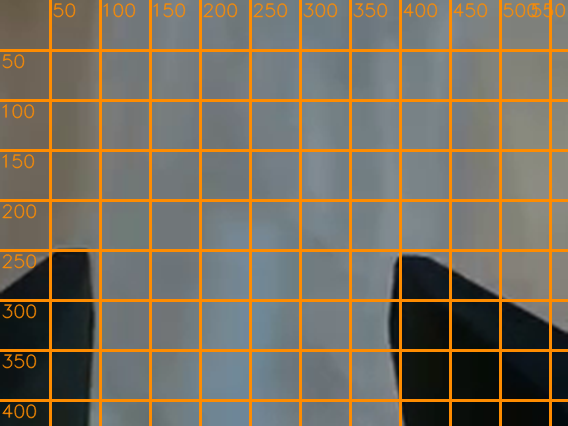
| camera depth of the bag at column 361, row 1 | 23.4 centimeters |
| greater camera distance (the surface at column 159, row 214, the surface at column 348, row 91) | The surface at column 348, row 91 |
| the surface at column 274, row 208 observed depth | 20.7 centimeters |
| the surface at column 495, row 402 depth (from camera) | 8.2 centimeters |
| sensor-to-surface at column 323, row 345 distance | 20.5 centimeters |
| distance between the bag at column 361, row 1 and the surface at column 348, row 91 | 2.7 centimeters |
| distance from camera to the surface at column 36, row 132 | 18.3 centimeters |
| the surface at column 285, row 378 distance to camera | 19.8 centimeters |
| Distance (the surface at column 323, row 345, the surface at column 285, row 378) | 1.2 centimeters |
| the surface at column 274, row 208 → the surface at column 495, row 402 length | 12.8 centimeters |
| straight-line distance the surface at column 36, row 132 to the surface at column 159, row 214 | 3.2 centimeters |
